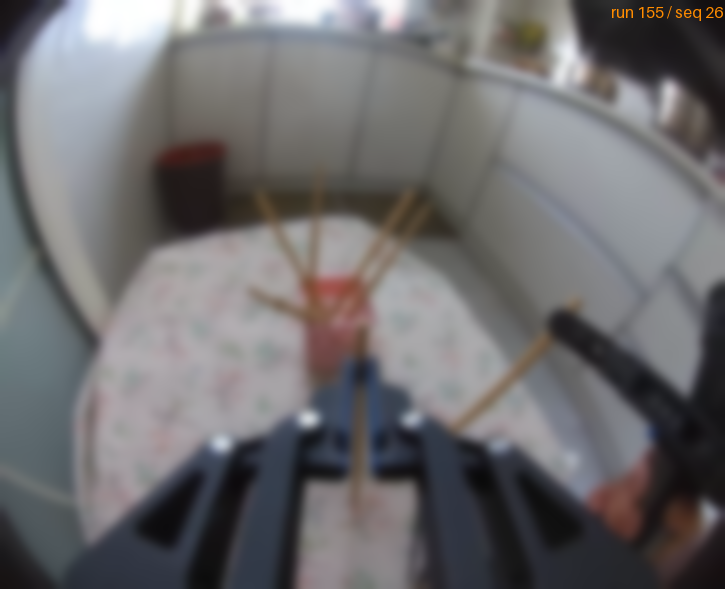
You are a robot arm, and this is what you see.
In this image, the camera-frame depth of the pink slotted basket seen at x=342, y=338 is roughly twelve inches.
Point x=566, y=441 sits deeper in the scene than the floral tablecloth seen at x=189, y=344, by nine inches.
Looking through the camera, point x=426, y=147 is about forty-six inches away.
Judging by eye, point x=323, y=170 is forty-five inches from the camera.
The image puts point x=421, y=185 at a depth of fifty-three inches.
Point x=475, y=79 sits thirty-two inches from the camera.
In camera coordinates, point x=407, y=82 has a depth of thirty-six inches.
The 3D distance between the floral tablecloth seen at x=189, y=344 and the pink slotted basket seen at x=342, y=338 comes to nine inches.
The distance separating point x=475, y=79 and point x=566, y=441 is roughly fifty-three inches.
